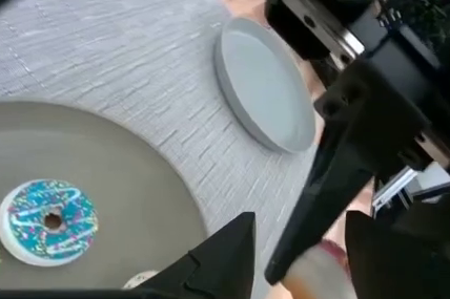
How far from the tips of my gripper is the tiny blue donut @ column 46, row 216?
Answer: The straight-line distance between the gripper tips and the tiny blue donut @ column 46, row 216 is 16 cm.
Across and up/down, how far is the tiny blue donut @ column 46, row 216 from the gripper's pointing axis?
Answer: The in-plane displacement from the gripper axis to the tiny blue donut @ column 46, row 216 amounts to 14 cm to the left and 3 cm down.
